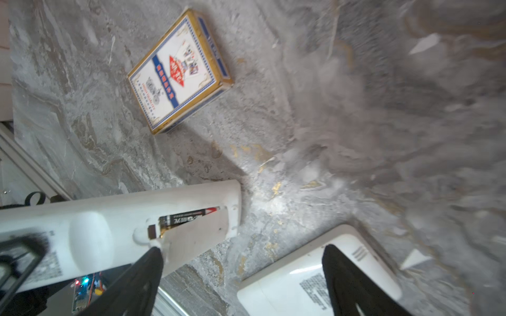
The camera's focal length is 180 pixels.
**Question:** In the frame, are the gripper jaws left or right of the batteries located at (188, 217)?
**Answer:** right

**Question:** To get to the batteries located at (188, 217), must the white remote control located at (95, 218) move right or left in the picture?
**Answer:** right

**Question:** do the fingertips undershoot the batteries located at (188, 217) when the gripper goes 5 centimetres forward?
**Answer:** no

